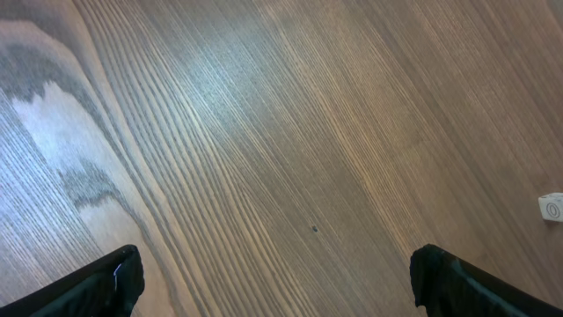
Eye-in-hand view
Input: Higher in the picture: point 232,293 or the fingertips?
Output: The fingertips.
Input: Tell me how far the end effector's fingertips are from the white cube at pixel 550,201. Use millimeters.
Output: 439 millimeters.
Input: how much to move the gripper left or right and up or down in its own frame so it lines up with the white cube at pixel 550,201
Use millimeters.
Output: Right: 346 millimeters; down: 137 millimeters.
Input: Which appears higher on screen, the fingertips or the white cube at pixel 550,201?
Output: The white cube at pixel 550,201.
